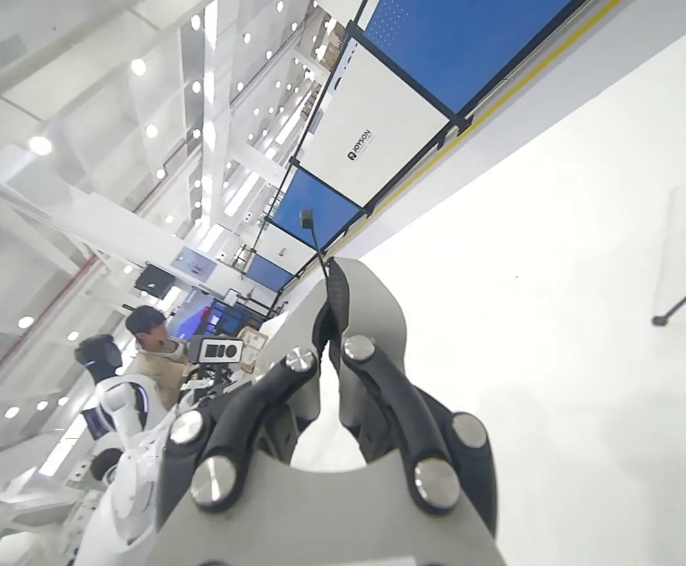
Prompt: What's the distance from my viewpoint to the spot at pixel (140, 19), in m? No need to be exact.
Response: 3.6 m

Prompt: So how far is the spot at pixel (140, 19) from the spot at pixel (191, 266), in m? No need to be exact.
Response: 3.2 m

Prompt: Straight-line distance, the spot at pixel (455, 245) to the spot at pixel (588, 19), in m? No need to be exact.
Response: 2.0 m

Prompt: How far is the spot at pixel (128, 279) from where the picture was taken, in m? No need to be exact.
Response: 5.4 m

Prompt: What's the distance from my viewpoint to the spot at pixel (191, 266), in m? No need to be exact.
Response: 4.6 m

